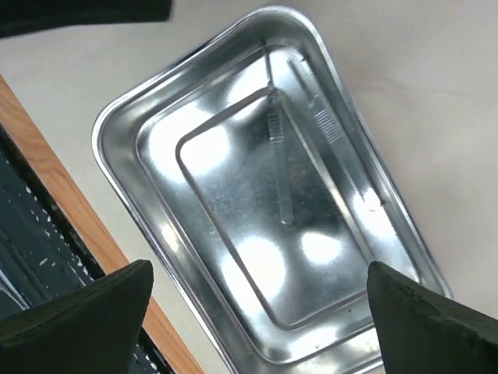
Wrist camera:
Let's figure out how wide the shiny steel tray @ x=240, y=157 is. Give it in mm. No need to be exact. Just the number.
157
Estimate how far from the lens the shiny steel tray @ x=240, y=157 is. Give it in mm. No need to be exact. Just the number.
271
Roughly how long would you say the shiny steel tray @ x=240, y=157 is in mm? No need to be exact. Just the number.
238
